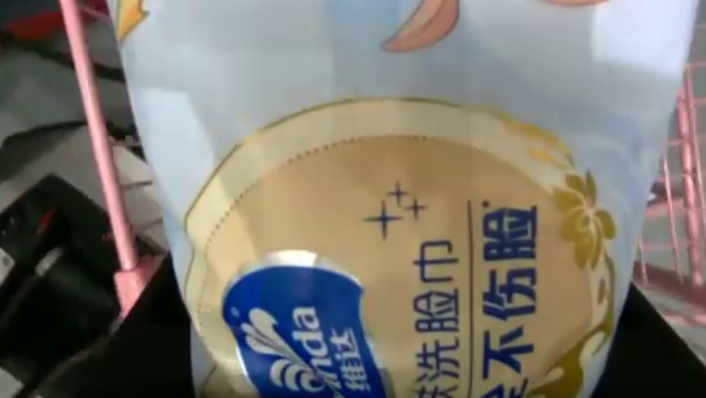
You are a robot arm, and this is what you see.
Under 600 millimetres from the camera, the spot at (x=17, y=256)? no
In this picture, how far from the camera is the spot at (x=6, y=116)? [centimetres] 92.2 centimetres
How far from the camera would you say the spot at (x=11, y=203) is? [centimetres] 77.0 centimetres
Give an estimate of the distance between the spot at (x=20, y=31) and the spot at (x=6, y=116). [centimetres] 17.0 centimetres
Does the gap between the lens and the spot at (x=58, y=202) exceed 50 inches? no
